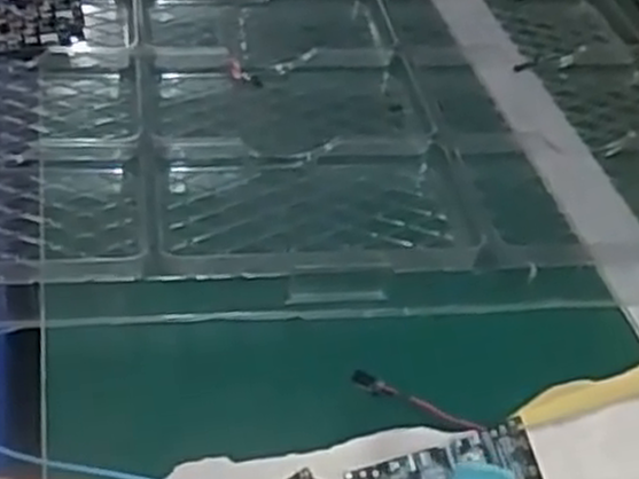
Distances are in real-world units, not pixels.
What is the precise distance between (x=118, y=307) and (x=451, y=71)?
0.310 meters

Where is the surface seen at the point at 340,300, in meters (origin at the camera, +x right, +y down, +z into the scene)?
(0.010, 0.031, 0.471)

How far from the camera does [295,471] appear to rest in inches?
15.48

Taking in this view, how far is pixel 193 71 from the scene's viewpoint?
58.9 centimetres

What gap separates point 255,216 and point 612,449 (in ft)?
0.698

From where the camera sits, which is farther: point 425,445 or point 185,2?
point 185,2

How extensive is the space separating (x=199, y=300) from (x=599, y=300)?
0.213 meters

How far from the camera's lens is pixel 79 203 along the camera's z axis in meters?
0.497

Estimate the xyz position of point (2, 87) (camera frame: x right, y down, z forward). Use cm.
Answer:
(-20.2, -9.7, 55.5)

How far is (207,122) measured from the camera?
1.846 ft

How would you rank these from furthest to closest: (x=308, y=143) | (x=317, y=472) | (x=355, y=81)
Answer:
(x=355, y=81) → (x=308, y=143) → (x=317, y=472)

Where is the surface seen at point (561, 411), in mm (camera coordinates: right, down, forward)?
(109, 78, 435)

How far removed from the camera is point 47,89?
56.1 cm

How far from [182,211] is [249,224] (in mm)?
38

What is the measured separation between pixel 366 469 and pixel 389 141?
227 mm

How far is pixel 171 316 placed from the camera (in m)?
0.449

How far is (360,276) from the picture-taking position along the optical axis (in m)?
0.470

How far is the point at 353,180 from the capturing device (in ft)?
1.772

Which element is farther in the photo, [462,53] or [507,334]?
[462,53]

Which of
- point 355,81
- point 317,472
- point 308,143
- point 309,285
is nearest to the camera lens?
point 317,472

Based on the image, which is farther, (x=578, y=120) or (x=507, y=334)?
(x=578, y=120)

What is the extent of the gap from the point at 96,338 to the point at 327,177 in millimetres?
170

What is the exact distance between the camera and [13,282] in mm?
432
